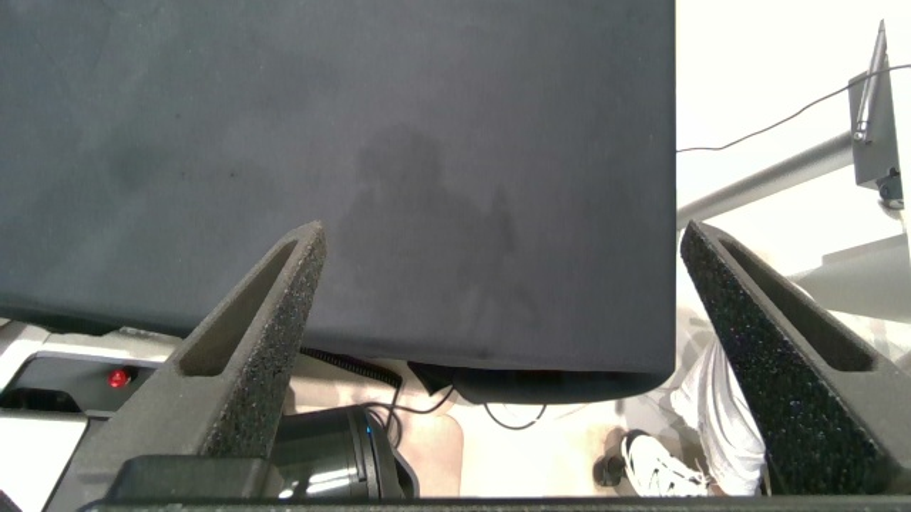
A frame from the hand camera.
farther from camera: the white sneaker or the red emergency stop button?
the white sneaker

